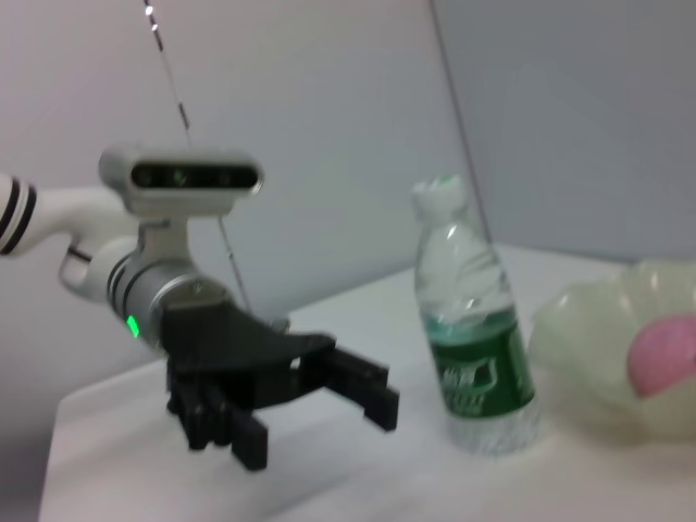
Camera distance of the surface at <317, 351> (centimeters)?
35.2 centimeters or so.
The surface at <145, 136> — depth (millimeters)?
Maybe 806 millimeters.
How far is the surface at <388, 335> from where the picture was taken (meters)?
I'd say 0.686 meters.
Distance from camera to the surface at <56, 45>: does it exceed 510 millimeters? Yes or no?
Yes
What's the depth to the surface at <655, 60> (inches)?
Around 23.3 inches.
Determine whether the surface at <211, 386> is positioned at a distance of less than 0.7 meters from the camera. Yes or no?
Yes
